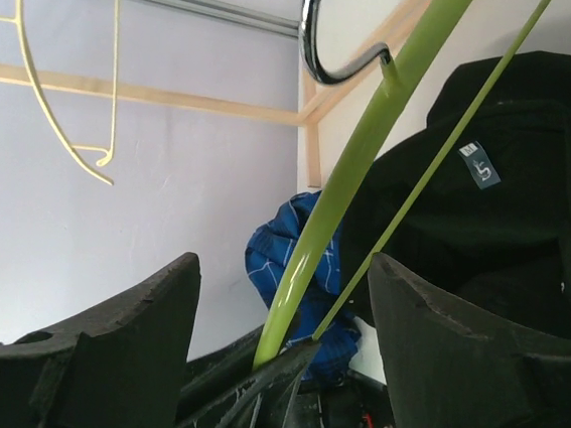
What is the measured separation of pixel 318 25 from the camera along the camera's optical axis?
0.806 m

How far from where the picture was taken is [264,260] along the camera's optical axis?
0.638m

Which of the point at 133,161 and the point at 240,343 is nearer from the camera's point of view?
the point at 240,343

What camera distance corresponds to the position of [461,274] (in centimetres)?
33.7

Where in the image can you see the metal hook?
(309, 37)

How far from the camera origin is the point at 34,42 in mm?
748

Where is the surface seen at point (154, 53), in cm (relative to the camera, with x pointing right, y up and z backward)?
(-27.8, 34.0, -83.3)

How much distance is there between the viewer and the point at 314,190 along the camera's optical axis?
0.771 meters

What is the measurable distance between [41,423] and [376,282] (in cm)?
10.5

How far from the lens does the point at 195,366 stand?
0.658 ft

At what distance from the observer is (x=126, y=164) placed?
2.588 feet

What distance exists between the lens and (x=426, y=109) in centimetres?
49.3

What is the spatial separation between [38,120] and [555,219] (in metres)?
0.823

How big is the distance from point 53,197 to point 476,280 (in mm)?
735

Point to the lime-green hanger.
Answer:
(378,139)

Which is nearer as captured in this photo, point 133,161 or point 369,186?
point 369,186

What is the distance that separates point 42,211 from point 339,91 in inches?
22.95

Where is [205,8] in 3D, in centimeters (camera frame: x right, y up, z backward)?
(-17.6, 45.5, -86.7)

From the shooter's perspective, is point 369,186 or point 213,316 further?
point 213,316
